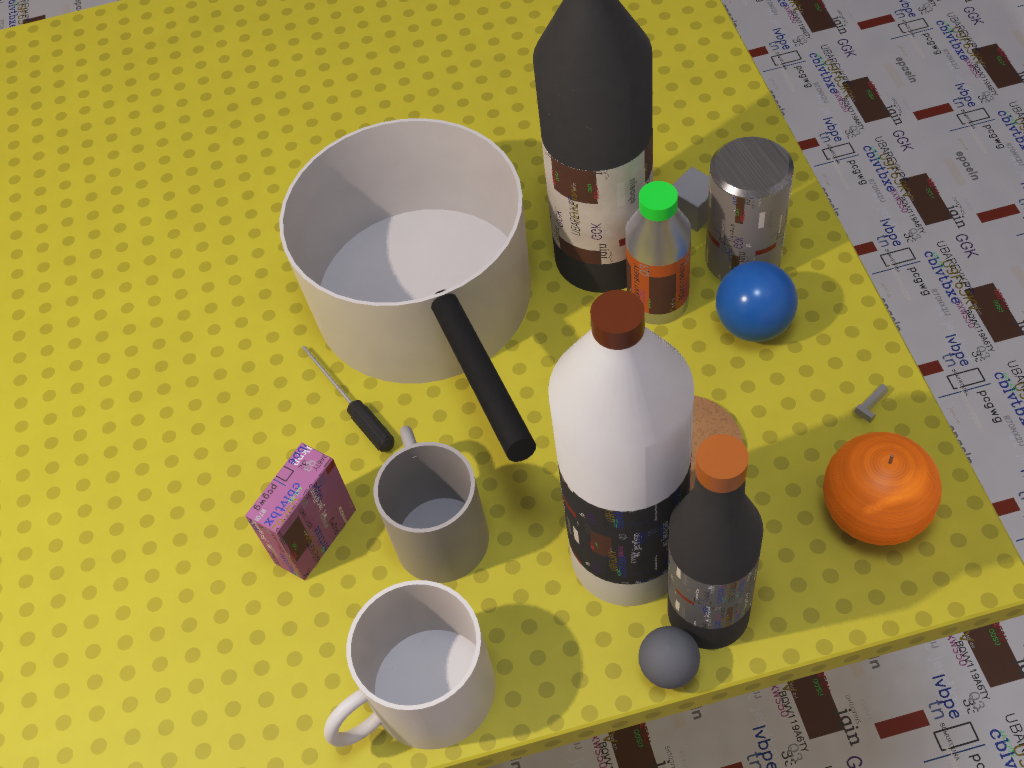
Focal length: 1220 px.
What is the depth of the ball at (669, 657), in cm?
82.6
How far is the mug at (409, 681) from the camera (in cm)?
86.3
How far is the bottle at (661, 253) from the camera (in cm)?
97.2
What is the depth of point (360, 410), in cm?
101.0
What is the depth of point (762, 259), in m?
1.025
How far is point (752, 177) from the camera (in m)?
0.965
